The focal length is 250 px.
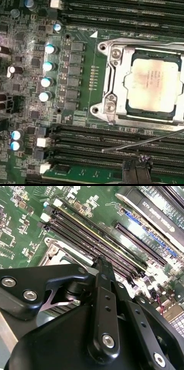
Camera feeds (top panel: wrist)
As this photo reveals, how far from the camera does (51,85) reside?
0.221m

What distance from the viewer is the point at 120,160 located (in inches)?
8.56

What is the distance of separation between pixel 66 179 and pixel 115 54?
109 mm

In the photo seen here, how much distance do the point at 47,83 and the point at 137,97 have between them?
7.9cm

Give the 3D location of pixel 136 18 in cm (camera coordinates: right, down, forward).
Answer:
(3.9, -6.5, 20.9)

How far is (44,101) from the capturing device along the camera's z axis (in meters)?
0.227

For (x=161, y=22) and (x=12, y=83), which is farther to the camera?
(x=12, y=83)

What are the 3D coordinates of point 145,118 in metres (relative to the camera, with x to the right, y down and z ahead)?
(0.046, 0.023, 0.210)

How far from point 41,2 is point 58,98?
88mm

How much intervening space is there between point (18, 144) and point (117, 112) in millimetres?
91

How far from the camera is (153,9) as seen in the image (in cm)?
20.7

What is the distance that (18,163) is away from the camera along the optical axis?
23.4 centimetres

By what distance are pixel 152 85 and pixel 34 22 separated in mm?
119

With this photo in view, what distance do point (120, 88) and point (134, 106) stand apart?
0.019 meters

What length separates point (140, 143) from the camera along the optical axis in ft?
0.705

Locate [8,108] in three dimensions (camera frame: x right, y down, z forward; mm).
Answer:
(-72, 14, 224)

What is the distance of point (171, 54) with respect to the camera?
206 millimetres

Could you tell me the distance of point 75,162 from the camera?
223 millimetres

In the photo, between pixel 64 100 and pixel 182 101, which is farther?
pixel 64 100

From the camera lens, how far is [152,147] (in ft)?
0.706
